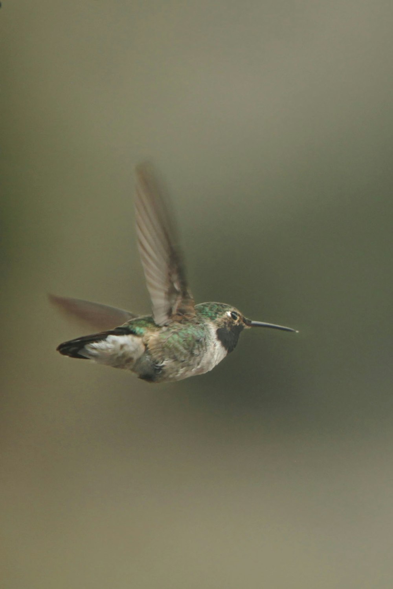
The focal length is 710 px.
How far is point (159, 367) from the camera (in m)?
0.250
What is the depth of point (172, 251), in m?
0.225
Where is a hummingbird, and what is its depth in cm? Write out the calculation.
Location: (171, 307)
Edges: (141, 164), (164, 381)
Size in pixels = √((164 - 141)² + (381 - 164)²) = 218 px
Actual size ≈ 7.7 cm
Depth = focal length · actual size / size in pixels = 710 · 7.7 / 218 = 25.1 cm
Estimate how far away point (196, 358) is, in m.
0.248
